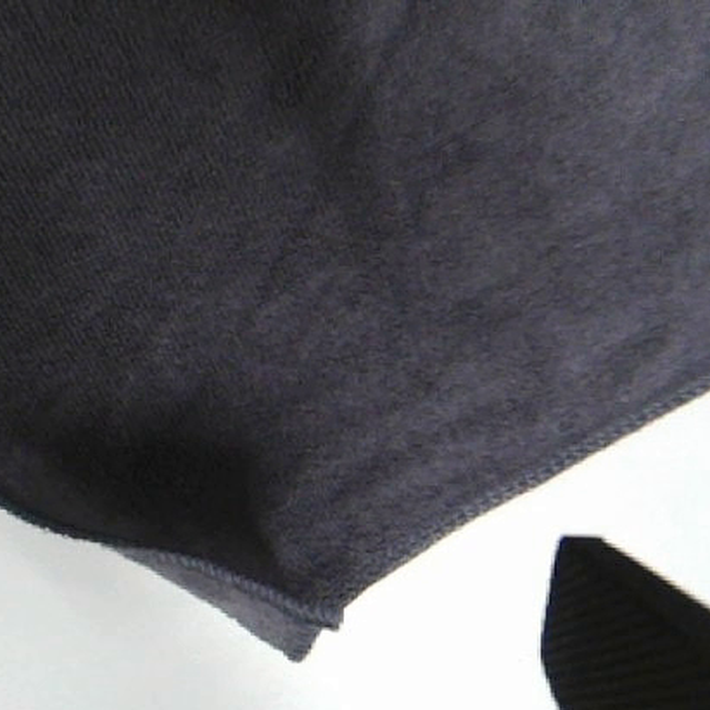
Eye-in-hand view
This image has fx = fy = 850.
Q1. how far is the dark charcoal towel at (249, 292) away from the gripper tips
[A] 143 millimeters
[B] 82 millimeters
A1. [B] 82 millimeters

